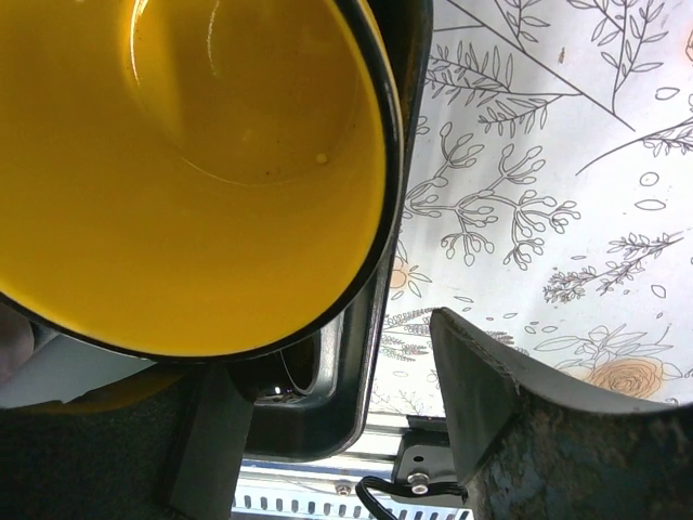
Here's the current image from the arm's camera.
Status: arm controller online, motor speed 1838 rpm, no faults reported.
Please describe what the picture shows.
A round vessel with a yellow interior and a dark rim is seen from close above, with a black tray, a white botanical-patterned surface and dark gripper fingers around it.
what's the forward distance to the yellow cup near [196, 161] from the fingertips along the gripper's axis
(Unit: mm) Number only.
35
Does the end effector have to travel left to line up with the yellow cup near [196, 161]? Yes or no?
yes
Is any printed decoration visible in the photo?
Yes, there is.
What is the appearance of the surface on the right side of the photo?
It is a white surface printed with line drawings of plants and flowers.
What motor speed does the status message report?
1838 rpm
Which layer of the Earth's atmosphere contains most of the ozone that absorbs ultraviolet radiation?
The stratosphere contains most of the Earth's ozone.
